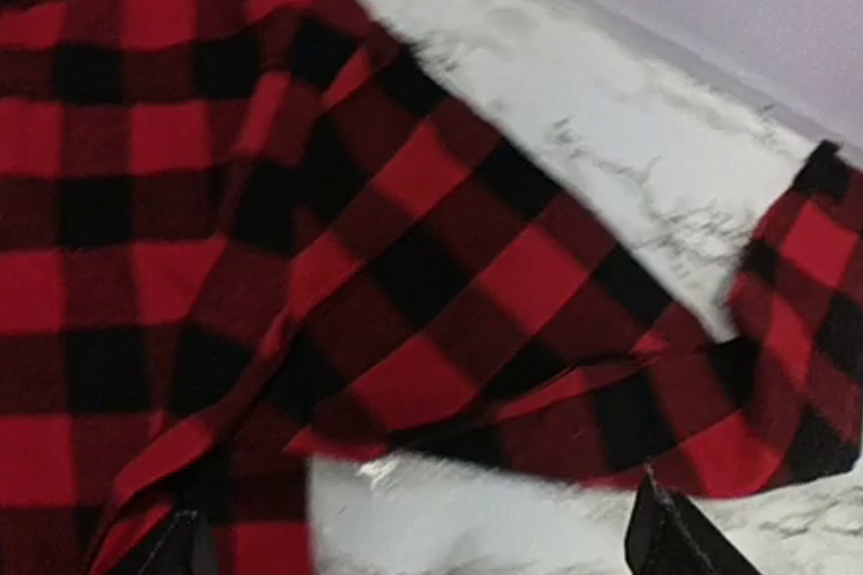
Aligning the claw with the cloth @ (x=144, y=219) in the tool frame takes 12.1 cm to the left and 5.3 cm down.
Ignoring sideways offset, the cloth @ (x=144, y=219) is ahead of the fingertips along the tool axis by 21.1 cm.
